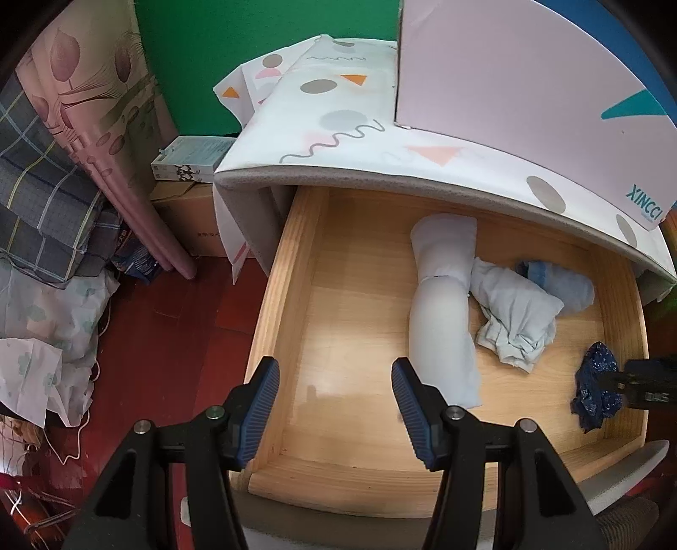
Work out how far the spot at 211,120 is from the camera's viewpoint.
43.9 cm
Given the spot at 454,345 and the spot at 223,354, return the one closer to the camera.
the spot at 454,345
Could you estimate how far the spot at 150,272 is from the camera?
59.7 cm
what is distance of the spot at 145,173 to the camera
40.1 cm
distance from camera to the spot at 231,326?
55.9 cm
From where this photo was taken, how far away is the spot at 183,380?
51.2 cm
